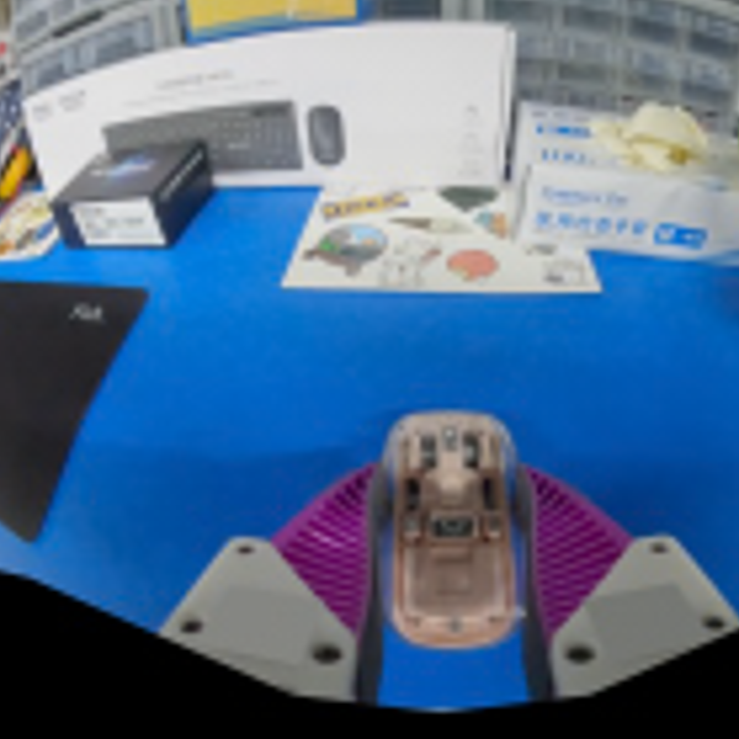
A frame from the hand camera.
(1) i need the depth for the surface at 348,289
Solution: 29.7cm
(2) Along the viewing direction, how far away is the surface at 225,534?
Solution: 20.0cm
(3) distance from camera to the surface at 194,215?
Solution: 37.7cm
(4) please estimate depth for the surface at 688,518
Solution: 17.2cm
(5) distance camera the surface at 518,151
Solution: 31.1cm
(6) How much distance lies between the surface at 348,289 and the surface at 406,172, point to point?
Solution: 13.6cm
